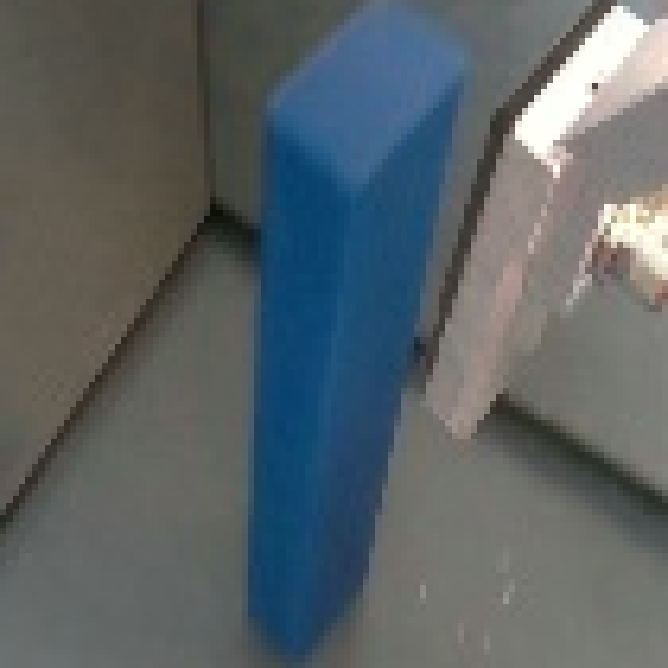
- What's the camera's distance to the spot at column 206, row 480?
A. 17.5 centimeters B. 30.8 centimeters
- B
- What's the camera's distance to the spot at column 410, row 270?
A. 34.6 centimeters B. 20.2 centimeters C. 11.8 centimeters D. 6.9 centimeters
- B
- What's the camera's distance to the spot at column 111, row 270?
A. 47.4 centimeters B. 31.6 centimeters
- B
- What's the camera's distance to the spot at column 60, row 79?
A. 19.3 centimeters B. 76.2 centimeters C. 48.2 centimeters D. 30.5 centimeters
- D
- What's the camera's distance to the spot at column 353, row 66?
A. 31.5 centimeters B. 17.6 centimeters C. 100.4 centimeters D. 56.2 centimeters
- B
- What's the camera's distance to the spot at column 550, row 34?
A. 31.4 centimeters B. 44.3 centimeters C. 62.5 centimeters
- A
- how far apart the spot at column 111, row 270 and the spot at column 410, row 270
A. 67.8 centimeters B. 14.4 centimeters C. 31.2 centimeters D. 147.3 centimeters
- B
